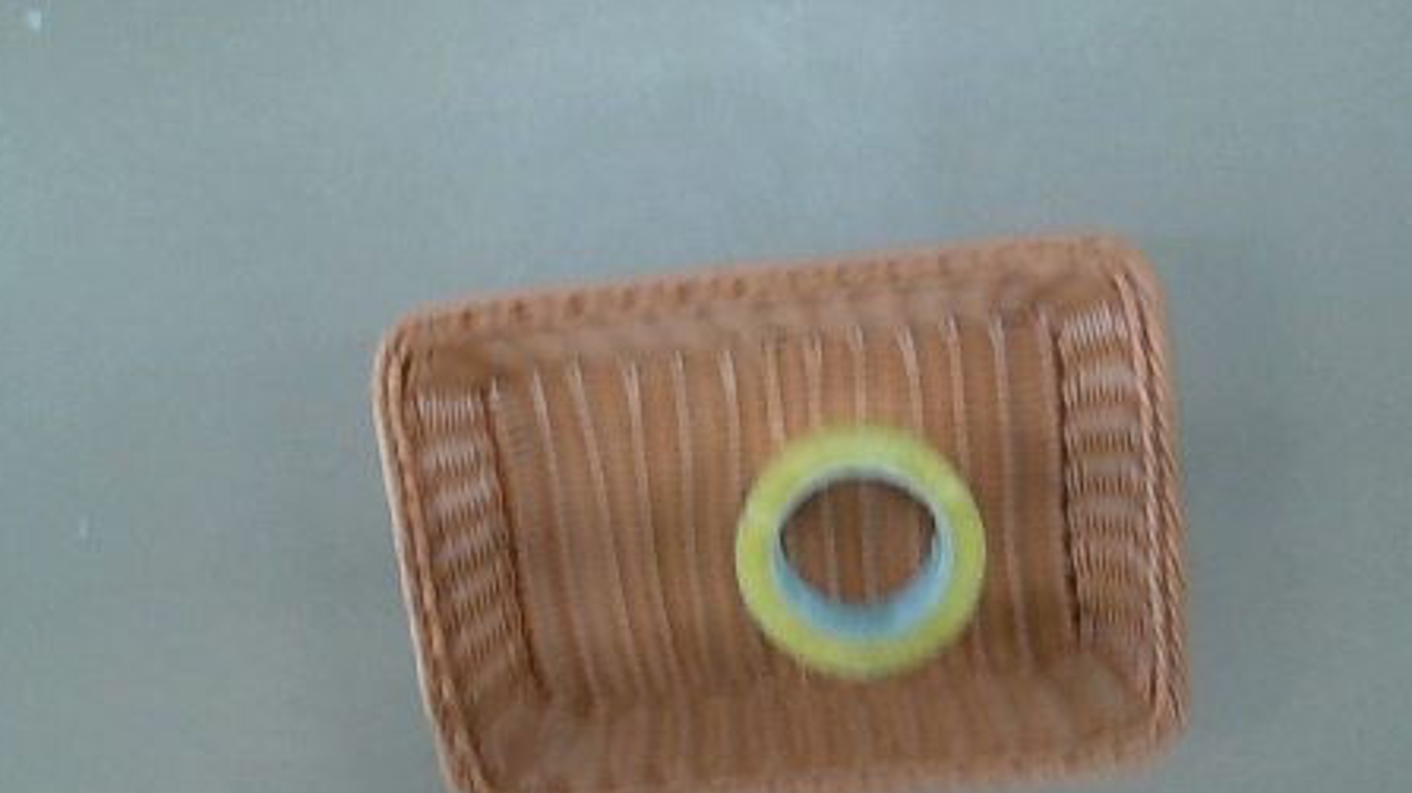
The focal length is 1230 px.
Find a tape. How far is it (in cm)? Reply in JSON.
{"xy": [857, 658], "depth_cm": 56.1}
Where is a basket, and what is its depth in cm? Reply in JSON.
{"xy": [484, 611], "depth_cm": 58.1}
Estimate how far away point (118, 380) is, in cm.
60.0
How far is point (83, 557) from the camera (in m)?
0.62
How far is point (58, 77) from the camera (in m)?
0.58
